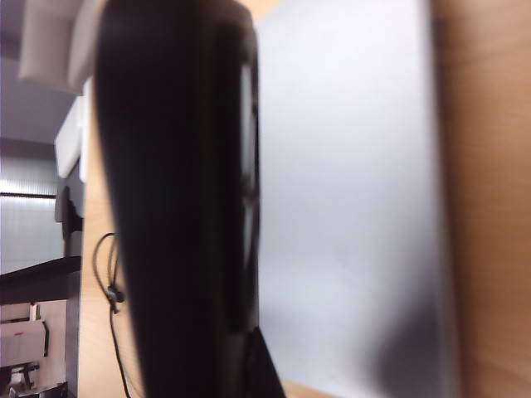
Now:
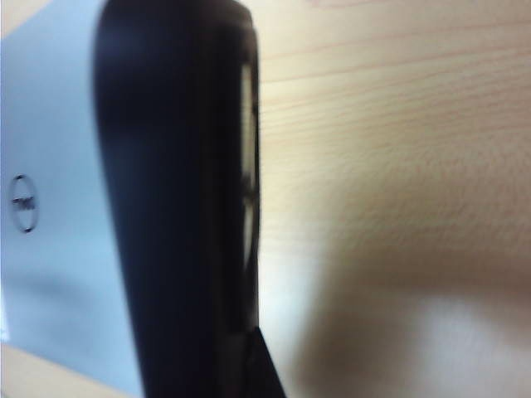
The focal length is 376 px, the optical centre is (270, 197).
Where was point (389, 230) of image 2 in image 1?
out of view
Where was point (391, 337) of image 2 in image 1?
out of view
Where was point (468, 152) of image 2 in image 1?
out of view
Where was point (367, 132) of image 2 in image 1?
out of view
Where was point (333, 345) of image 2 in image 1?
out of view
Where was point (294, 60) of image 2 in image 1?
out of view
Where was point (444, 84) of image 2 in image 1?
out of view
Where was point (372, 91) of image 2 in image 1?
out of view
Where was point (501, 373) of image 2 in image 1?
out of view
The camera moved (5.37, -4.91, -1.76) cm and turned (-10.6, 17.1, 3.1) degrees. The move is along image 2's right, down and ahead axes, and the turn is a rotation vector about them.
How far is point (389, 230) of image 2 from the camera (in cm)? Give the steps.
Match in image 1: out of view, so can't triangulate
Depth ≈ 13.9 cm
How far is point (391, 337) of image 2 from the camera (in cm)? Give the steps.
Match in image 1: out of view, so can't triangulate
Depth ≈ 14.2 cm
